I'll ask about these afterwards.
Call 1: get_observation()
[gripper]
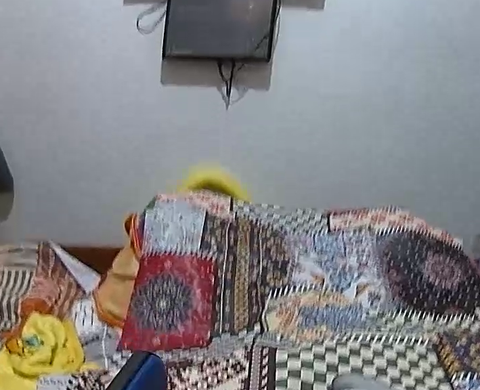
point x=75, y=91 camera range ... 1.53 metres
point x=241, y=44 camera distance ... 1.42 metres
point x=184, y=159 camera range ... 1.61 metres
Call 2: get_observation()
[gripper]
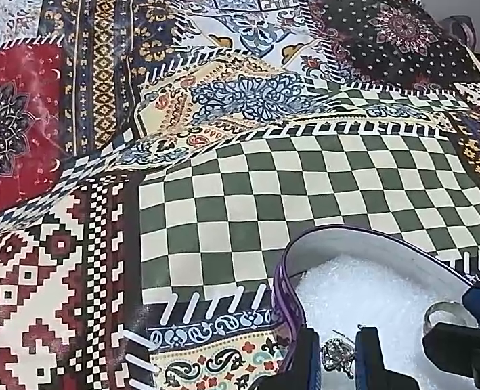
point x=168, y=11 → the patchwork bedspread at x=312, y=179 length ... 0.37 metres
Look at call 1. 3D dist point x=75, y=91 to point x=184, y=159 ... 0.53 metres
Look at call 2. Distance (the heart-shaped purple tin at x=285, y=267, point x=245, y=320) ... 0.03 metres
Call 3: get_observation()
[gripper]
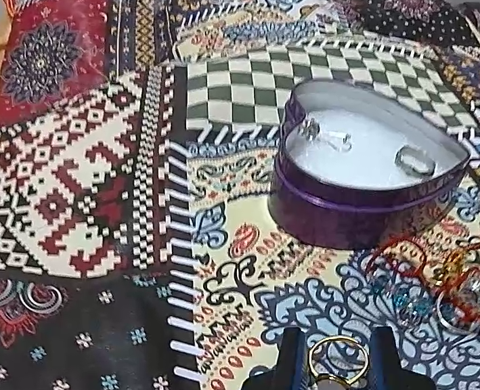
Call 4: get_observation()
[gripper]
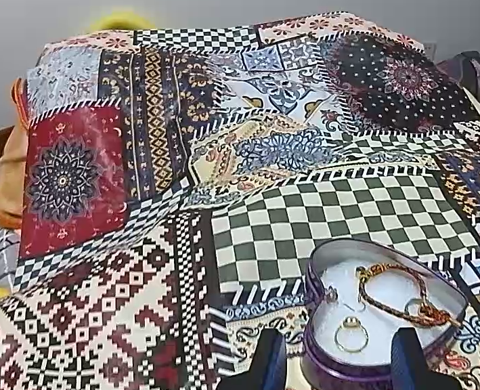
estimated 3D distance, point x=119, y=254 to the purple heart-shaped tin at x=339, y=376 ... 0.18 metres
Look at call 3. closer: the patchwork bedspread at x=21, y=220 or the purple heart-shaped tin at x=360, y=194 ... the purple heart-shaped tin
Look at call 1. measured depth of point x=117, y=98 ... 1.54 metres
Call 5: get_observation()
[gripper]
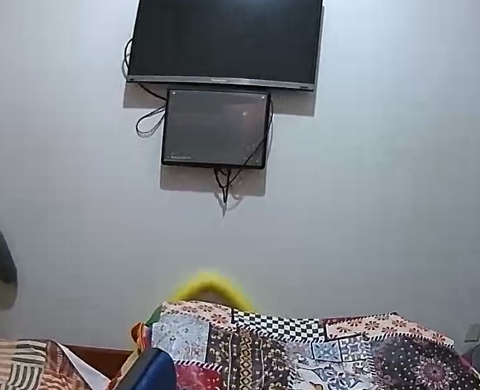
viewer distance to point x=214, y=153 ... 1.54 metres
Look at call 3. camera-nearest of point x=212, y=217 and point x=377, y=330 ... point x=377, y=330
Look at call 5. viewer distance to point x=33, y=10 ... 1.58 metres
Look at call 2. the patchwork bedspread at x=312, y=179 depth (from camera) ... 0.22 metres
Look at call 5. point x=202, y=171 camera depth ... 1.62 metres
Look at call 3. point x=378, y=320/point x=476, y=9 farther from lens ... point x=476, y=9
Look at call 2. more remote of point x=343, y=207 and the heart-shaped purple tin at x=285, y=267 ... point x=343, y=207
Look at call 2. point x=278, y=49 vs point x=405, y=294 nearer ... point x=405, y=294
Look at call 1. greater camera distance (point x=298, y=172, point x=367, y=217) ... point x=298, y=172
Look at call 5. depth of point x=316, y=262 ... 1.64 metres
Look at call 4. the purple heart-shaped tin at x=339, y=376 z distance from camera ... 0.19 metres
